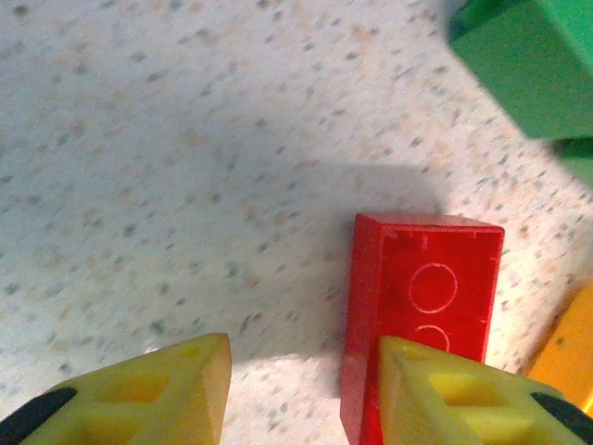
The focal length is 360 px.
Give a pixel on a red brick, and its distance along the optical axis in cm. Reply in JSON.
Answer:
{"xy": [422, 278], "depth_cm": 8.6}

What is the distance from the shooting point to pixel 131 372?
70 millimetres

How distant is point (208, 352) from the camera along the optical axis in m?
0.08

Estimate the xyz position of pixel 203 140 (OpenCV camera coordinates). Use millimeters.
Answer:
(-24, -21, 95)

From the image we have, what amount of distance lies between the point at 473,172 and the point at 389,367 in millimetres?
63

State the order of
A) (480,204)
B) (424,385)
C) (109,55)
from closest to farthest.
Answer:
1. (424,385)
2. (109,55)
3. (480,204)

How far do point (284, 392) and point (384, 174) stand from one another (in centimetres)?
7.2

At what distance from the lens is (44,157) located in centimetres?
9.0

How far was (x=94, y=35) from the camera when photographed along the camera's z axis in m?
0.09

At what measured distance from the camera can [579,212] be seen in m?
0.11

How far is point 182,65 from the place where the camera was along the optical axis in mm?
91

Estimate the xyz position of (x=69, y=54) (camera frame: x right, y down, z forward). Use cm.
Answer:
(-5.6, -4.1, 8.7)

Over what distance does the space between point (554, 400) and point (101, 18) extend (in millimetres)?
124

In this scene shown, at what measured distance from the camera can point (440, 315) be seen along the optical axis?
89 millimetres

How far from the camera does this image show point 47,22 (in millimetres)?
86

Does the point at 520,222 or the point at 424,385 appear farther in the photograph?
the point at 520,222

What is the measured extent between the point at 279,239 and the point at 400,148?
4.3 centimetres

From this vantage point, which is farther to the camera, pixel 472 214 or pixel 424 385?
pixel 472 214
